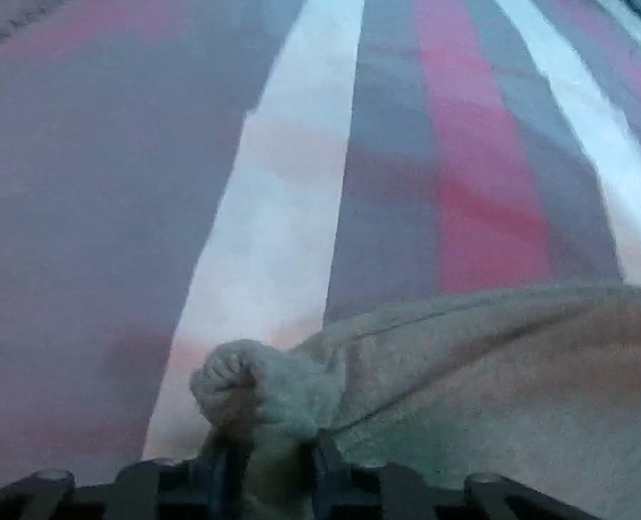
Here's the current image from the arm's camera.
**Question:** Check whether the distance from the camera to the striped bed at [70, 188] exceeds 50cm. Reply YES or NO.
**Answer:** NO

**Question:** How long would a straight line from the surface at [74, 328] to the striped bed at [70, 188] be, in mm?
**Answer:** 97

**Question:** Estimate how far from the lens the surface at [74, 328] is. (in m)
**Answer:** 0.201

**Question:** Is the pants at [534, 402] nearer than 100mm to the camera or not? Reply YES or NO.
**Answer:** NO

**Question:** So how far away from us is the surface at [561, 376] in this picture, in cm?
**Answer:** 19.1

